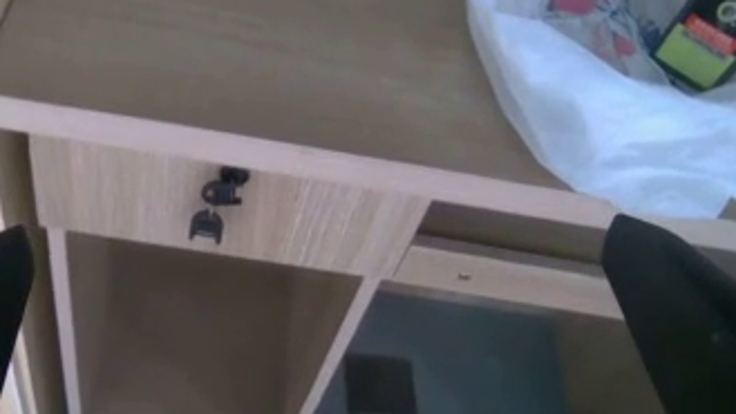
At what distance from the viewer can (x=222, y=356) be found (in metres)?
1.02

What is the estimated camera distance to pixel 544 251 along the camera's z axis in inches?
25.28

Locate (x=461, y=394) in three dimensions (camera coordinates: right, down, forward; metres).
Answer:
(0.149, 0.314, 1.226)

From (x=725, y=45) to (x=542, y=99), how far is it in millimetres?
212

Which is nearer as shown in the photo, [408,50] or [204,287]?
[408,50]

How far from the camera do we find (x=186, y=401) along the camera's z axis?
95.6cm

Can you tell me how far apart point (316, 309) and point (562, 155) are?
41.5 centimetres

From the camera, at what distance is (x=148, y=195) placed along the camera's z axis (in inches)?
21.18

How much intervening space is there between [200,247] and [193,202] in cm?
5.4

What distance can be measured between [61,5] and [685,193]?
1.485ft

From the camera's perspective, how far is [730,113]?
1.738ft

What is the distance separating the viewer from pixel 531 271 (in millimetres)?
630

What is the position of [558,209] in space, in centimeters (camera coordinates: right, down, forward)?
(13.0, 0.4, 55.2)

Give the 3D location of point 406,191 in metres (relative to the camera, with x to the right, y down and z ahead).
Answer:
(0.024, -0.009, 0.532)

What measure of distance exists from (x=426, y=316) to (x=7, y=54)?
3.105 ft

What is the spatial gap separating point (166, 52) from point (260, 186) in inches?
4.63

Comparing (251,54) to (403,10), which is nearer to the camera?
(251,54)

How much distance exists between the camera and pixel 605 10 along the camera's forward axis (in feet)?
2.34

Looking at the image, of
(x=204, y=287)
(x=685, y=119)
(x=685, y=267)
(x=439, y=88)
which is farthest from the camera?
(x=204, y=287)

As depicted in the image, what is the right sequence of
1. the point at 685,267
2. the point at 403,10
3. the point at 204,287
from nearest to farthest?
the point at 685,267 → the point at 403,10 → the point at 204,287

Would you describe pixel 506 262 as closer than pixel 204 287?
Yes

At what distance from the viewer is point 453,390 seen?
1227 millimetres

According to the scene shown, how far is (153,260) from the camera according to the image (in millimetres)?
1085
